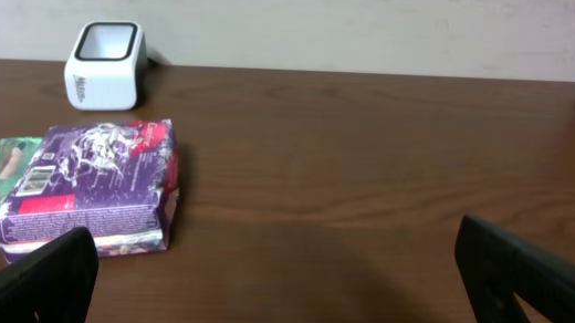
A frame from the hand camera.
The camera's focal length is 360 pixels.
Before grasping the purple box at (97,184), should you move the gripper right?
No
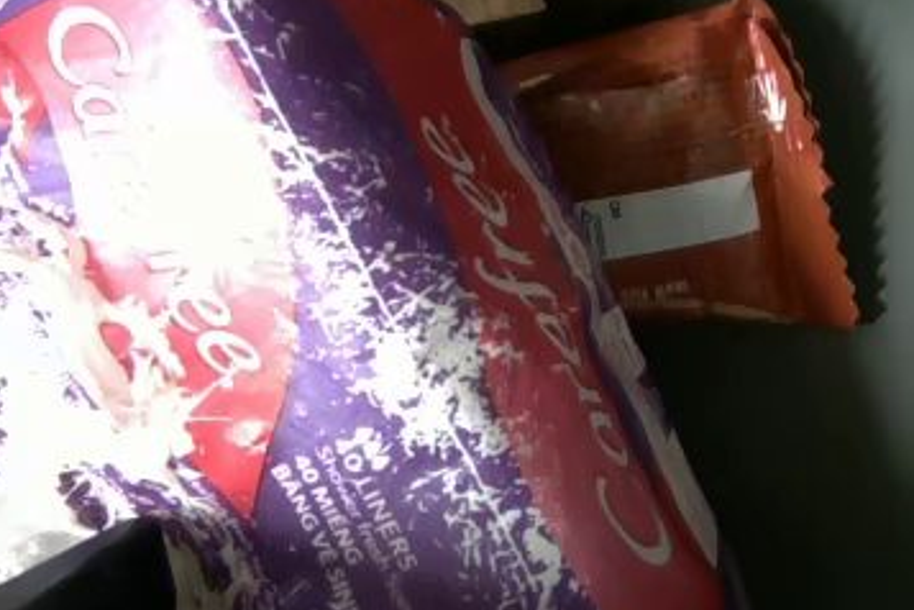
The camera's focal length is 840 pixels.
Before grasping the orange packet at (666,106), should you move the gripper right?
Yes
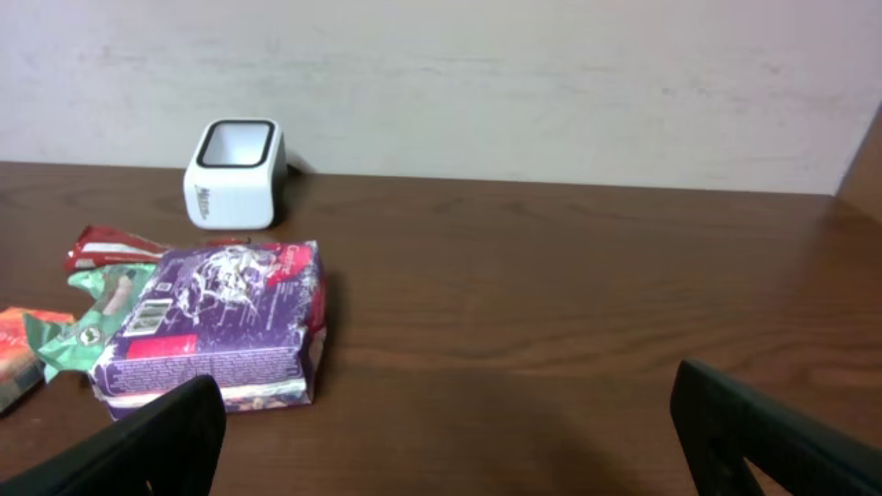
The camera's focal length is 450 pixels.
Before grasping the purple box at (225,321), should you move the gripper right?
No
